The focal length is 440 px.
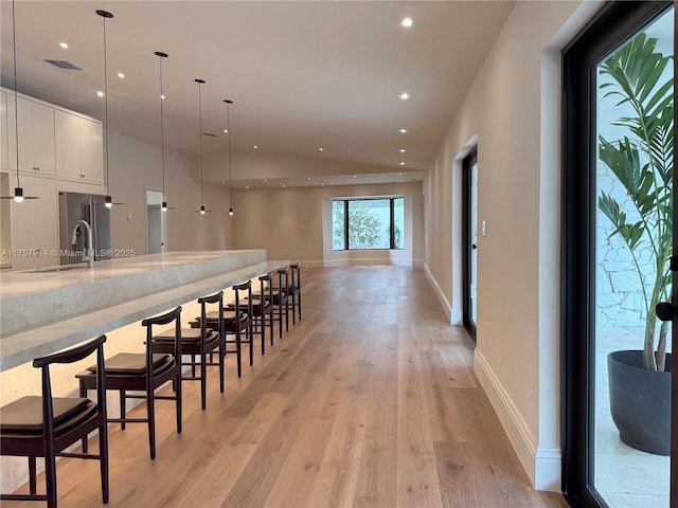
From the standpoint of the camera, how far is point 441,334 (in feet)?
17.3

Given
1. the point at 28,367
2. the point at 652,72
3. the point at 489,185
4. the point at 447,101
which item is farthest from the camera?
the point at 447,101

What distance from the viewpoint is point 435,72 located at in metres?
4.07

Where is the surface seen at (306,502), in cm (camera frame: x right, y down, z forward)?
(-15, 116, 207)

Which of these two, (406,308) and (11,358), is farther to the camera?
(406,308)

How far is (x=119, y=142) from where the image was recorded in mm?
8359

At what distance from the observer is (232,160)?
37.3 feet

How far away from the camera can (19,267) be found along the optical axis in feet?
17.5

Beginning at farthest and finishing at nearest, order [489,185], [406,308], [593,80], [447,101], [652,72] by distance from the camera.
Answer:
[406,308], [447,101], [489,185], [593,80], [652,72]

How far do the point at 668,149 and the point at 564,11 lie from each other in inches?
31.1

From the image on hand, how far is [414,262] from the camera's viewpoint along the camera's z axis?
14.1 metres

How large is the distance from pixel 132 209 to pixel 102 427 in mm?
7528

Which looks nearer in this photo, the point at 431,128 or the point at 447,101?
the point at 447,101

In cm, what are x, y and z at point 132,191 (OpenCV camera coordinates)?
(-408, -125, 872)

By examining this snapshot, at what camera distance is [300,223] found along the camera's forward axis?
46.3ft

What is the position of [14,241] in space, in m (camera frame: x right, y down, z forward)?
(-3.84, -0.14, 5.21)

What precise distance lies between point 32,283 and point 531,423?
307cm

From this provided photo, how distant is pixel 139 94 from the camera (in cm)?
586

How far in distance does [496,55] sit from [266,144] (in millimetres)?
6869

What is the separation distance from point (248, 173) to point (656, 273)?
10.6m

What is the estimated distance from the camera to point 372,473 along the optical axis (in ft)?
7.59

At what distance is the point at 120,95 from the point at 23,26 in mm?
2217

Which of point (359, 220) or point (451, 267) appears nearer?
point (451, 267)
